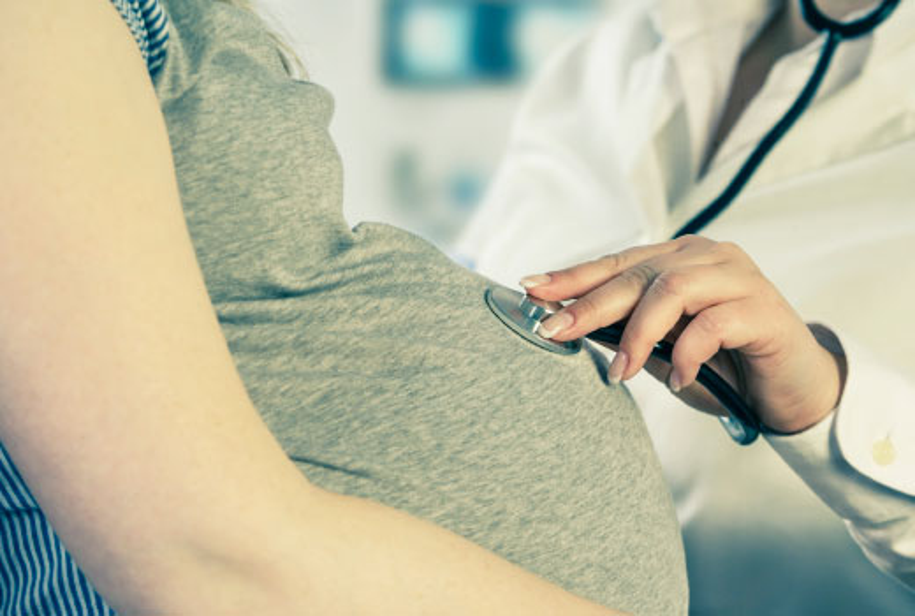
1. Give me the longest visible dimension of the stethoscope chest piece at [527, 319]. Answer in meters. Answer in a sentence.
I'd say 0.046 metres.
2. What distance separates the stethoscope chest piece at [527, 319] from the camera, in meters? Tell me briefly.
Around 0.531 metres.
